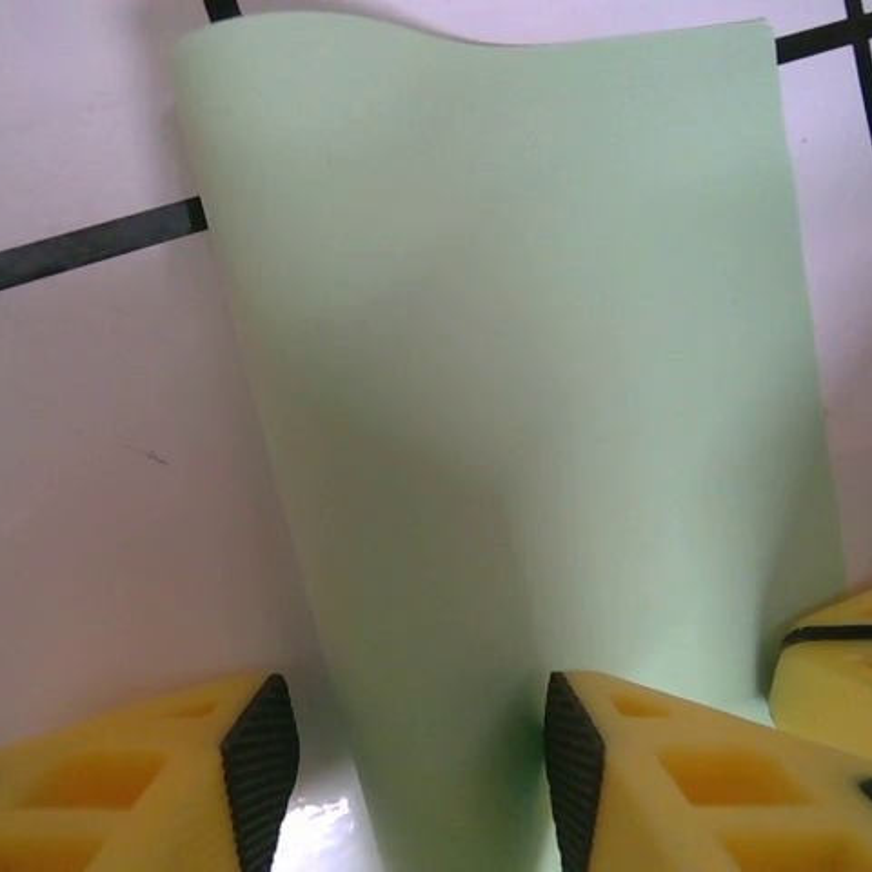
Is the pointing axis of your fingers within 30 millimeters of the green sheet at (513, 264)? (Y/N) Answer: N
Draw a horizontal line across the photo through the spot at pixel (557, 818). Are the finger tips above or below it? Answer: above
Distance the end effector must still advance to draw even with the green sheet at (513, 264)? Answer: 31 millimeters
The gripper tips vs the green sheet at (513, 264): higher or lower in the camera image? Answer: lower
